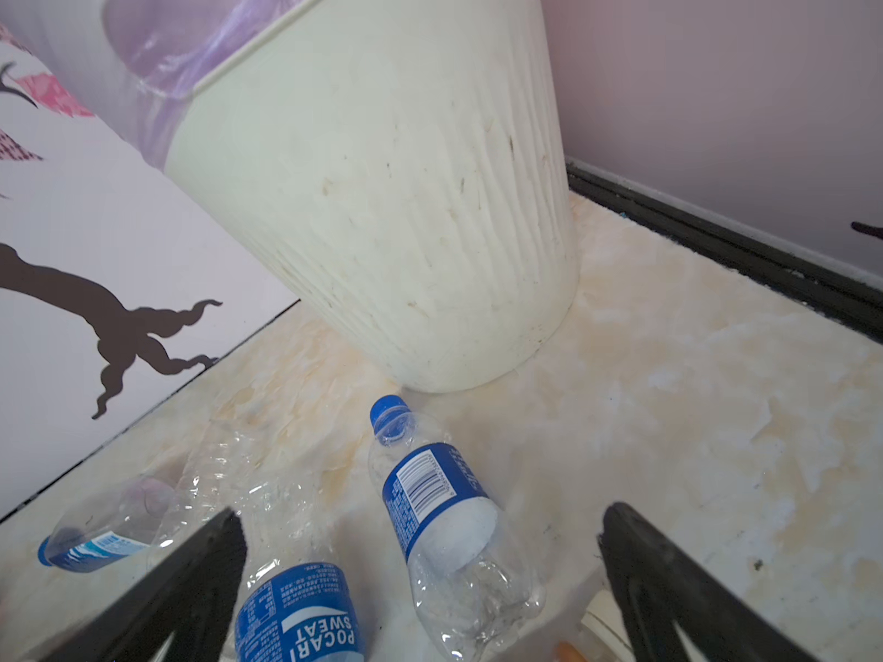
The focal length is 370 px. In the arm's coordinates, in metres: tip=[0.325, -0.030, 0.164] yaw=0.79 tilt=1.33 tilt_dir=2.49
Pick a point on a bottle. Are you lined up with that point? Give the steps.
Bottle: pixel (420, 488)
Spot straight below the gripper: (572, 643)
Offset right in the image ≈ -0.054 m
Offset up in the image ≈ 0.060 m
Image right, in the arm's axes = (cos(yaw), sin(yaw)) = (cos(0.79), sin(0.79)) = (0.704, 0.710)
Image up, in the arm's axes = (-sin(yaw), cos(yaw)) = (-0.710, 0.704)
Move = offset right × image right + offset up × image up = -0.054 × (0.704, 0.710) + 0.060 × (-0.710, 0.704) = (-0.081, 0.004) m
New position = tip + move = (0.325, -0.030) + (-0.081, 0.004) = (0.244, -0.026) m
Length of the move = √((-0.081)² + 0.004²) = 0.081 m
Lined up (within 0.02 m)? 0.081 ≥ 0.02, so no
